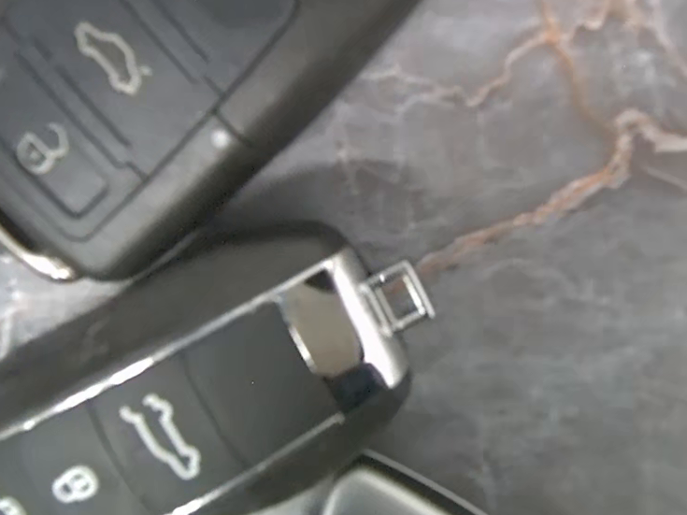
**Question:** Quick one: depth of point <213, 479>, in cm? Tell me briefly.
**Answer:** 7.9 cm.

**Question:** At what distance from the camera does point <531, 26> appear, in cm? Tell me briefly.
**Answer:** 7.5 cm, roughly.

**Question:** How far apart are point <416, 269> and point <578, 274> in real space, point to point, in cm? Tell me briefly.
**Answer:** About 2.2 cm, straight-line.

